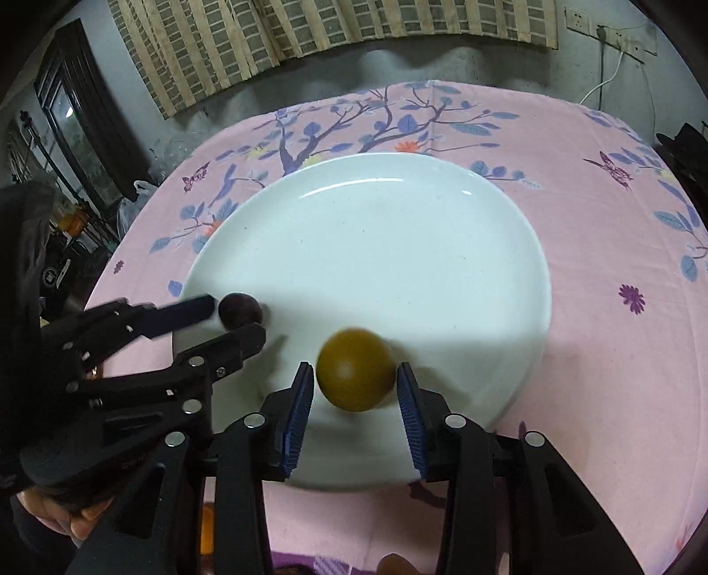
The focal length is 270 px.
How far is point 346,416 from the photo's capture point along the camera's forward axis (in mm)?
136

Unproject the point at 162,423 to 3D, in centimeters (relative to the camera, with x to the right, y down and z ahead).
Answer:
(-6.1, 3.8, 6.3)

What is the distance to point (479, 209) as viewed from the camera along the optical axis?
170 millimetres

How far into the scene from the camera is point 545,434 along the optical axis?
0.347 ft

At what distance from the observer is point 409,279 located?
174mm

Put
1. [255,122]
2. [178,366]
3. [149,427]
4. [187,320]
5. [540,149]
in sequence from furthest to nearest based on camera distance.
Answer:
[255,122] → [540,149] → [187,320] → [178,366] → [149,427]

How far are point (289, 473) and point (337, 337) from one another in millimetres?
69

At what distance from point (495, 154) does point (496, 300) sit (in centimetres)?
18.1

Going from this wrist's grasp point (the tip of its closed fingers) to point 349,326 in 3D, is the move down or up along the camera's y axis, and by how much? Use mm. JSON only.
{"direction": "up", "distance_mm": 21}

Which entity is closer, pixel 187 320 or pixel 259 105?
pixel 187 320

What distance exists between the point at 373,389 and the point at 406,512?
0.073 meters

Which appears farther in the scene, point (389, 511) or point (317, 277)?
point (317, 277)

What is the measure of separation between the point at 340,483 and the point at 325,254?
15.4cm

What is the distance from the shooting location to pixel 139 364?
0.198 metres

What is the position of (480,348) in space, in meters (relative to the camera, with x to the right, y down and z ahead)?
(0.067, 0.025, 0.134)

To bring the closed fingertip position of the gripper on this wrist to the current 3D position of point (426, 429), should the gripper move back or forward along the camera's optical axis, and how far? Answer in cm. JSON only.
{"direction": "back", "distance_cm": 5.7}

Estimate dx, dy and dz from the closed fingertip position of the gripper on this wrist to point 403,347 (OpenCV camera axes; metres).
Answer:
(0.026, -0.010, 0.022)

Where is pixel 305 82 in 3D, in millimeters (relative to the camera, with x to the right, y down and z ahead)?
(-167, -732, 680)

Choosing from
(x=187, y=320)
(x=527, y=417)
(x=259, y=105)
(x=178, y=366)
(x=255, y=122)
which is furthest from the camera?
(x=259, y=105)

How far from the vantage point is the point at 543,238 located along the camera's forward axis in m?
0.166

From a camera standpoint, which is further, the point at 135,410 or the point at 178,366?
the point at 178,366

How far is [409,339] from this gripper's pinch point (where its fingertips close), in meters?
0.041

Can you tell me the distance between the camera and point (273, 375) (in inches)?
6.34

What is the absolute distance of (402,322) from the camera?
0.523 ft

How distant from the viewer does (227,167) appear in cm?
33.7

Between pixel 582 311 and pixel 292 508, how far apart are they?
0.214 metres

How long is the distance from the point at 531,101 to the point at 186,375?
51.8 centimetres
